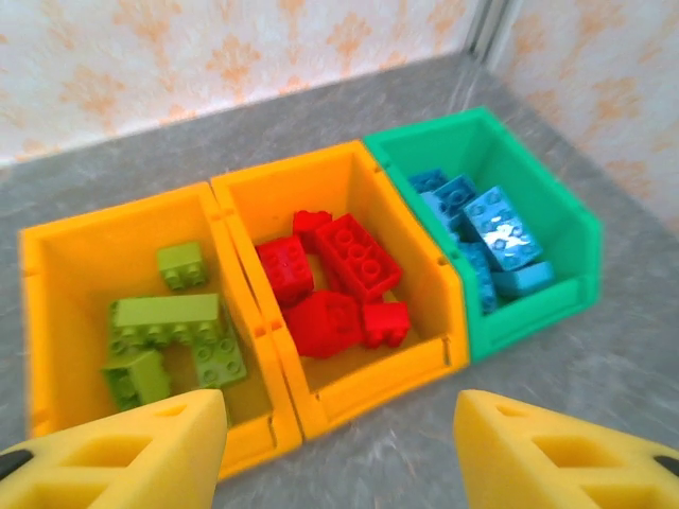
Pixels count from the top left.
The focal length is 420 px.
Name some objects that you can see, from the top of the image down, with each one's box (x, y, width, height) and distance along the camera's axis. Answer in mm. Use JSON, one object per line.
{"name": "green plastic bin", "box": [364, 108, 239, 254], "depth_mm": 370}
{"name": "orange plastic bin", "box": [212, 141, 257, 297], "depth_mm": 320}
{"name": "blue toy brick", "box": [408, 169, 40, 25], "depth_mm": 380}
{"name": "blue toy brick", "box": [434, 175, 43, 40], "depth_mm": 359}
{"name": "orange plastic bin", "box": [21, 182, 280, 296], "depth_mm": 280}
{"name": "blue toy brick", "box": [464, 186, 78, 84], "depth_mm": 323}
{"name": "blue toy brick", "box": [420, 192, 42, 43], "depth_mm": 342}
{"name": "red toy brick", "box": [293, 210, 39, 43], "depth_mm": 332}
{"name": "red toy brick", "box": [316, 214, 86, 88], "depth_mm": 298}
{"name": "red toy brick", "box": [256, 235, 58, 70], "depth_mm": 298}
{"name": "olive green toy brick", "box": [157, 242, 51, 49], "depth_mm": 306}
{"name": "blue toy brick", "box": [459, 243, 39, 71], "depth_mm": 339}
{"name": "blue toy brick", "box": [491, 262, 64, 36], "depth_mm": 319}
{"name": "red toy brick", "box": [284, 291, 79, 67], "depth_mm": 277}
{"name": "olive green toy brick", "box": [109, 294, 119, 60], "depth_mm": 266}
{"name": "red toy brick", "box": [362, 302, 49, 46], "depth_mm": 289}
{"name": "olive green toy brick", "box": [192, 334, 55, 54], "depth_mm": 285}
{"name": "olive green toy brick", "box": [102, 350, 69, 60], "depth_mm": 246}

